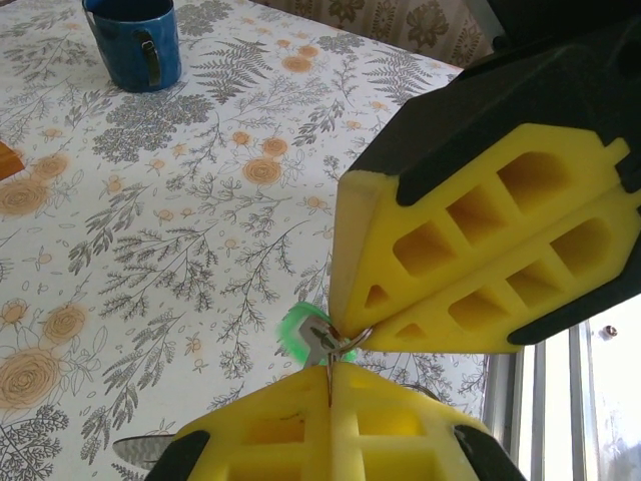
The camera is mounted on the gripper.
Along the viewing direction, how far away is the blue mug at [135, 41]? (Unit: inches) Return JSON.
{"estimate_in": 15.7}
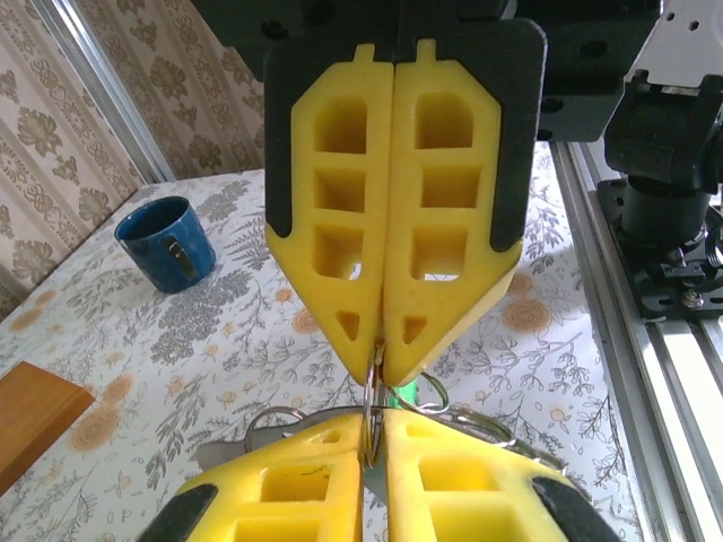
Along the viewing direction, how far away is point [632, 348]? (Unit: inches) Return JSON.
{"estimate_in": 13.2}
